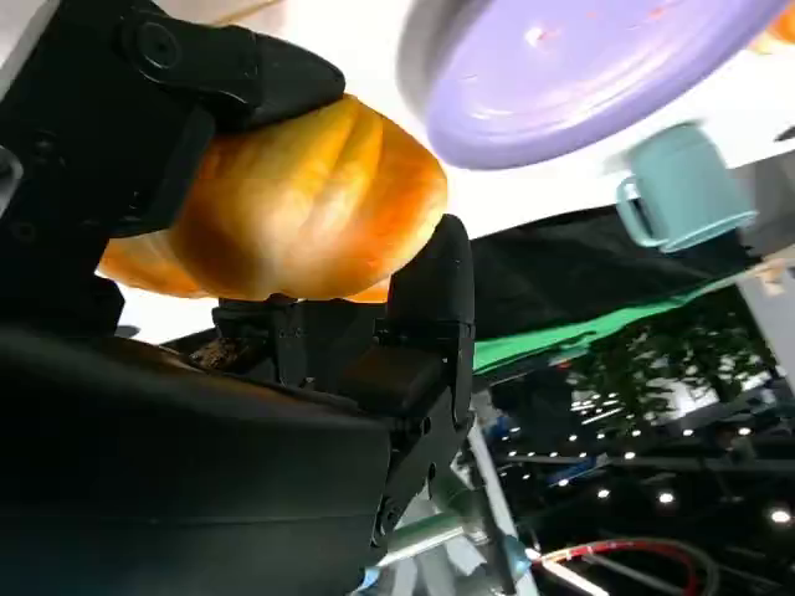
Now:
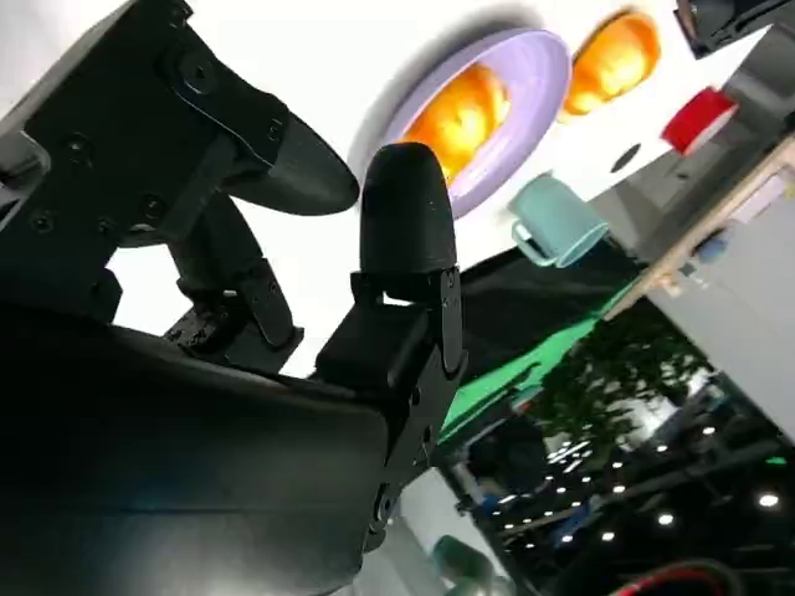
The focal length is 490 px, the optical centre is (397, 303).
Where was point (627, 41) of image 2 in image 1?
out of view
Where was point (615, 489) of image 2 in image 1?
[626, 455]
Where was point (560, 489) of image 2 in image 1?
[573, 437]
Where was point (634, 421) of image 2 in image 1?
[670, 402]
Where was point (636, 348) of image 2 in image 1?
[701, 331]
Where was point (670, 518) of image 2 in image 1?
[670, 498]
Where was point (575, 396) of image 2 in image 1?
[619, 361]
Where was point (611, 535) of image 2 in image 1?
[607, 494]
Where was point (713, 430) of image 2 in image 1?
[749, 432]
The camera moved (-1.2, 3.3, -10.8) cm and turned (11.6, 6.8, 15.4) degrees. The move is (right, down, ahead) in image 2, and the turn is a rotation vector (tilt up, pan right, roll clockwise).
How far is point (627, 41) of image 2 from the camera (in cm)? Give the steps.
In image 1: out of view, so can't triangulate
Estimated depth ≈ 39.3 cm
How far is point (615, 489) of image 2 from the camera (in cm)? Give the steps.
In image 1: (626, 455)
Lens distortion: small
With the camera's turn undone = (626, 455) rotated by (-11.6, -6.8, -15.4) degrees = (618, 497)
Shift in y = 497 - 489 = 8 px, too small to triangulate
Estimated depth ≈ 478.1 cm
